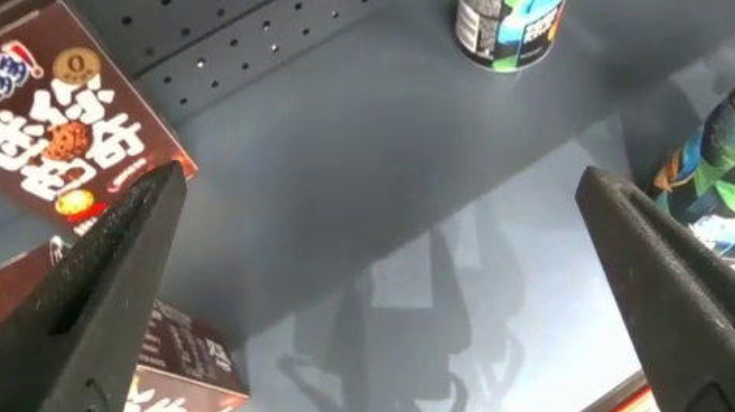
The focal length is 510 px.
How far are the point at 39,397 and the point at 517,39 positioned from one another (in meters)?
0.310

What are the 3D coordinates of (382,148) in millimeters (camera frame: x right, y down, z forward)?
(9, -36, 320)

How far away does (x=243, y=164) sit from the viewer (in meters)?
0.327

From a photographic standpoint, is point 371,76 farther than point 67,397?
Yes

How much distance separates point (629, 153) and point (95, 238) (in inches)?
11.67

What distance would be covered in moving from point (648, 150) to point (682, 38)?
8.7 centimetres

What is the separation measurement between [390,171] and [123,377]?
9.27 inches

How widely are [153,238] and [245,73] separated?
0.261 meters

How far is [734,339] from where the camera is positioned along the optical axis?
79mm

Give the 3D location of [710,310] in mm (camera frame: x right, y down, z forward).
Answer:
(55, 17, 84)

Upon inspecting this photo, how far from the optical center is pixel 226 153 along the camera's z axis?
33.3 cm

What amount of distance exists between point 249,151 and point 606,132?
8.66 inches

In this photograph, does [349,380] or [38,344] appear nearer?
[38,344]

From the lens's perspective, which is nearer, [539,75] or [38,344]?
[38,344]

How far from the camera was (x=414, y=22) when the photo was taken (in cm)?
35.6

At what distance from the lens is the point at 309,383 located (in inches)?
10.34

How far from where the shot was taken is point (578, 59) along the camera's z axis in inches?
13.13

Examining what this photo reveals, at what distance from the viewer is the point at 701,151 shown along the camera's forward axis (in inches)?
9.42

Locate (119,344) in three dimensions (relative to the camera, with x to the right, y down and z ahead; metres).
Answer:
(-0.044, 0.025, 0.088)

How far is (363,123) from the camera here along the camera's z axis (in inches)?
12.97

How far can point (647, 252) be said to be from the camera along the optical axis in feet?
0.327
